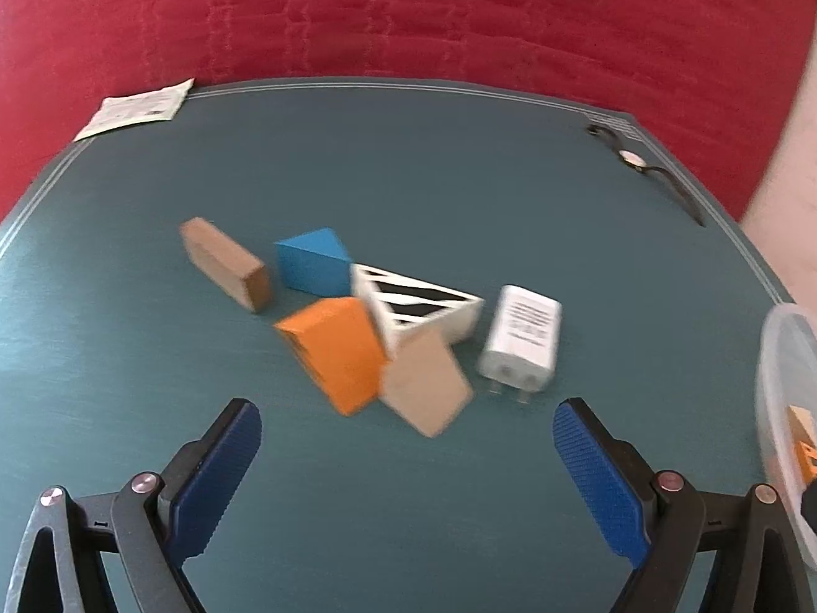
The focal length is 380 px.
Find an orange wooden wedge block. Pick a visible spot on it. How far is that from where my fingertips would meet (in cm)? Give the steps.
Where the fingertips would meet: at (408, 393), depth: about 13.1 cm
Orange wooden wedge block: at (333, 337), depth: about 15.3 cm
Ahead = object depth - fingertip depth = 15.3 - 13.1 = 2.2 cm
Right of the fingertips: about -3.0 cm
Down from the fingertips: about -1.7 cm
Total distance = sqrt(ahead^2 + right^2 + down^2) = sqrt(2.2^2 + (-3.0)^2 + (-1.7)^2) = 4.1 cm
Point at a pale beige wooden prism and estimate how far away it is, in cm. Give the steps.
Location: (423, 382)
Edges: (398, 413), (451, 352)
Apparent size = sqrt((451 - 398)^2 + (413 - 352)^2) = 81 px
Physical size: about 3.4 cm
Depth = focal length * physical size / apparent size = 380 * 3.4 / 81 = 16.0 cm
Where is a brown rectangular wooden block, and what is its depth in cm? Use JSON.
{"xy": [229, 264], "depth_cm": 16.5}
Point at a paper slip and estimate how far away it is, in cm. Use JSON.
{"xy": [157, 105], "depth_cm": 34.3}
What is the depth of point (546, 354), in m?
0.159
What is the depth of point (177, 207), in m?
0.233
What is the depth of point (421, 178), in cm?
28.0
